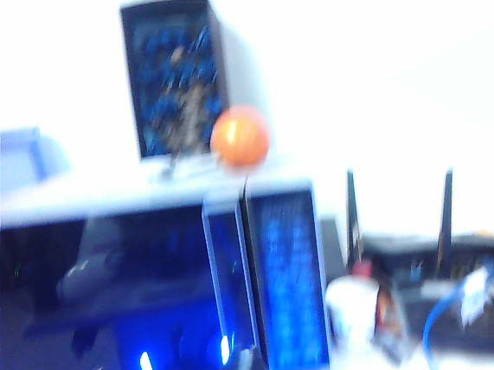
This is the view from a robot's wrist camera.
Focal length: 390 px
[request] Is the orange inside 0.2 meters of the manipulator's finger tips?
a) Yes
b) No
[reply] b)
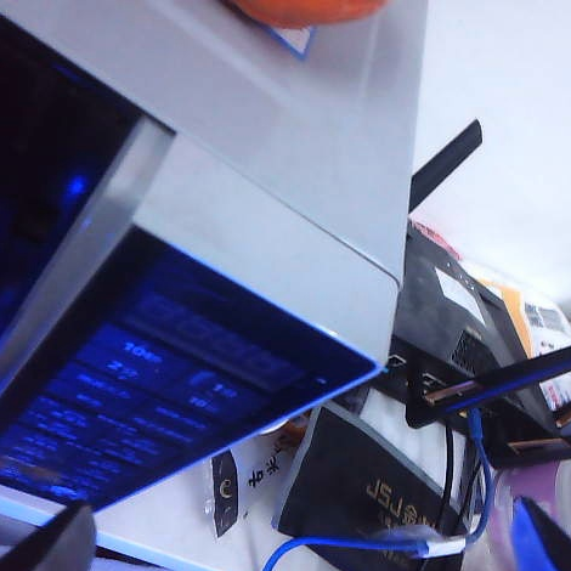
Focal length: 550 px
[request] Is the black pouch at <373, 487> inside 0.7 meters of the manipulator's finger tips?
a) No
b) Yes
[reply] b)
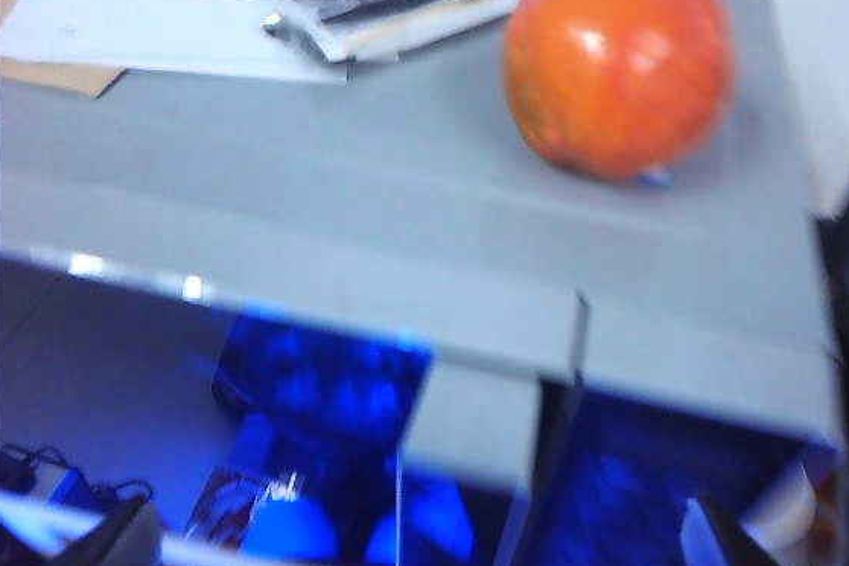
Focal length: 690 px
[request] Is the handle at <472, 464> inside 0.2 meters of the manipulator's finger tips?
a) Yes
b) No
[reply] a)
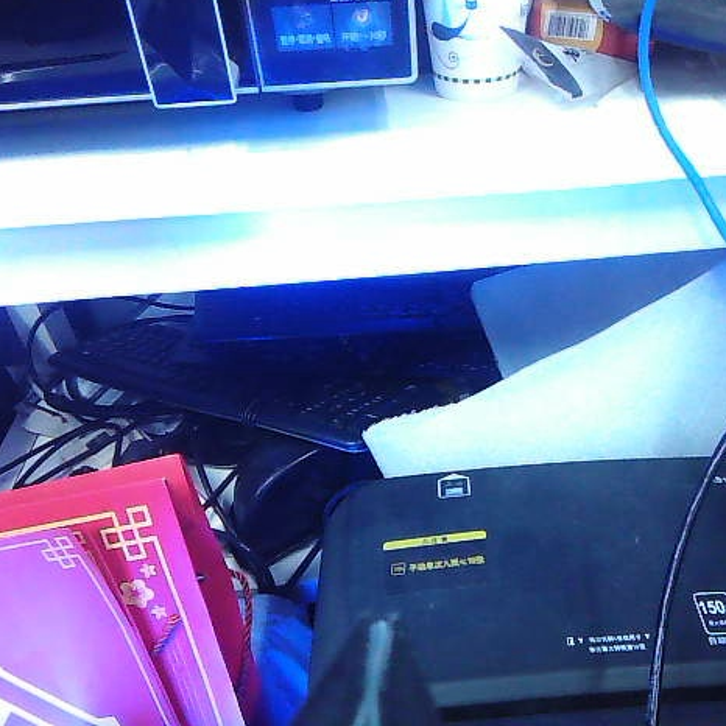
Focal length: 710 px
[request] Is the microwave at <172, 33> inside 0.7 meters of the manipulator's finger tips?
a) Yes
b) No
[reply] a)
